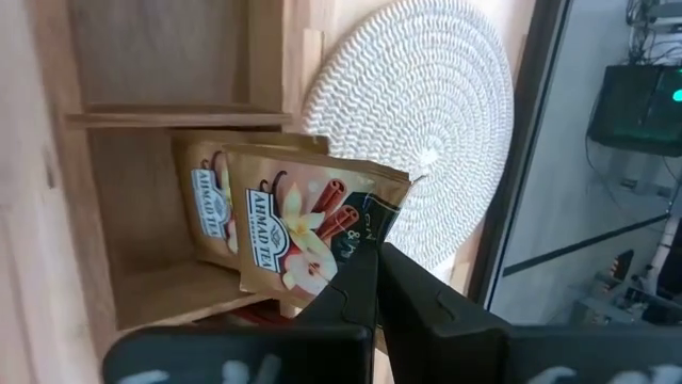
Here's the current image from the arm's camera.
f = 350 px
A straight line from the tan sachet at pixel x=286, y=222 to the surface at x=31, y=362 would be 138 millimeters long.
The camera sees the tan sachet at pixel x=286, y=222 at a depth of 120 millimeters.
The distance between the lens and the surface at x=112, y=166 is 144 millimeters.
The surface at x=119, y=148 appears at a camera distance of 143 millimeters.
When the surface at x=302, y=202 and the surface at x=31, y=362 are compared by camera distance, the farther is the surface at x=31, y=362.
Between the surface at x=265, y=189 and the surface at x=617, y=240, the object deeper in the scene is the surface at x=617, y=240.
